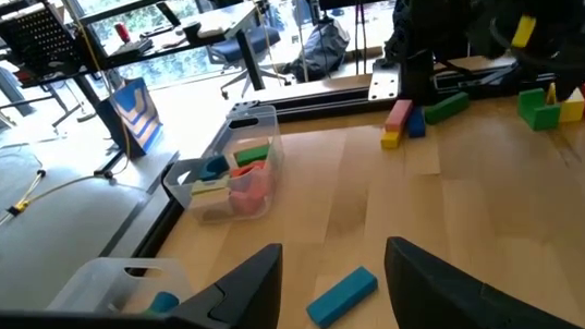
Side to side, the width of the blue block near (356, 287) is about 2.6 centimeters.
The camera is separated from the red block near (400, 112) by 55.9 centimeters.
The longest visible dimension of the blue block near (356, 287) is 7.5 centimeters.
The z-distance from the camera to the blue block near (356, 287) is 35.7 centimeters.
